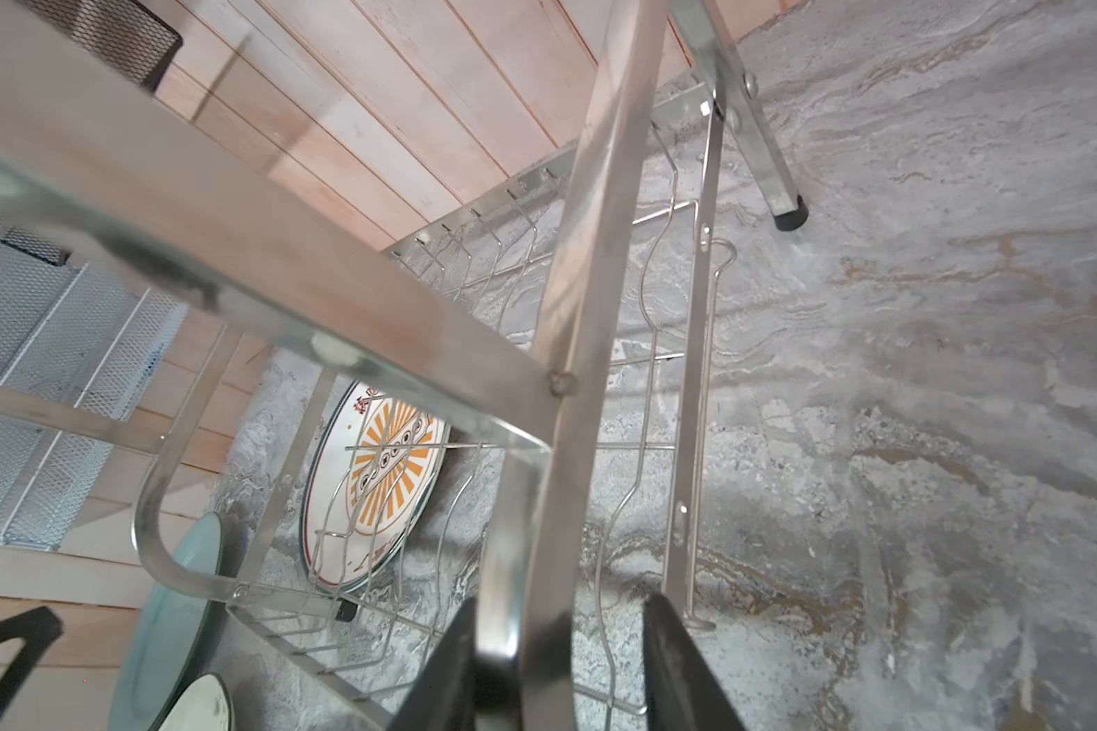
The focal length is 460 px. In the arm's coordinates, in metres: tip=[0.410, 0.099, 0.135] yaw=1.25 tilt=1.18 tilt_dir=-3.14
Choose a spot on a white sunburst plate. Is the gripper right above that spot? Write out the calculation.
White sunburst plate: pixel (379, 460)
Spot straight below the gripper: (570, 623)
Error right in the picture ≈ -0.296 m
Error up in the picture ≈ 0.148 m
Picture right, in the arm's axes = (cos(yaw), sin(yaw)) = (cos(1.25), sin(1.25)) = (0.315, 0.949)
Picture up, in the arm's axes = (-sin(yaw), cos(yaw)) = (-0.949, 0.315)
Move = error right * picture right + error up * picture up = -0.296 * (0.315, 0.949) + 0.148 * (-0.949, 0.315) = (-0.234, -0.234) m
Target = tip + move = (0.410, 0.099) + (-0.234, -0.234) = (0.176, -0.135) m
Distance to move = sqrt((-0.234)^2 + (-0.234)^2) = 0.331 m
Lined up (within 0.02 m)? 0.331 >= 0.02, so no
